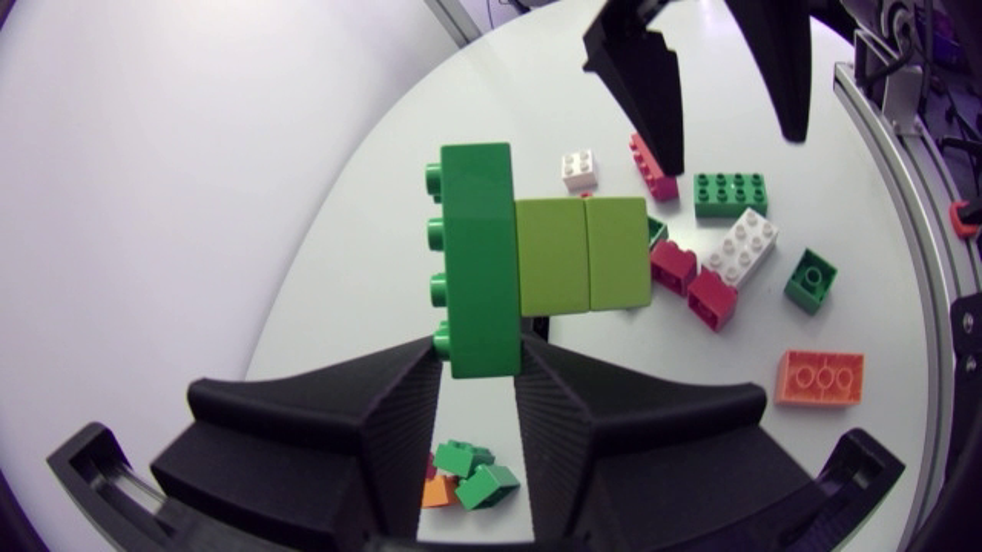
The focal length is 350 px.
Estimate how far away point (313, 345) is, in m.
0.429
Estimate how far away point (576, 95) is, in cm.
41.5
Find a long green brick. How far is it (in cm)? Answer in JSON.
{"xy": [468, 181], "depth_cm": 9.9}
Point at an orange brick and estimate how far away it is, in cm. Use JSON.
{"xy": [441, 485], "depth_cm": 20.5}
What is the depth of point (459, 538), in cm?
19.8
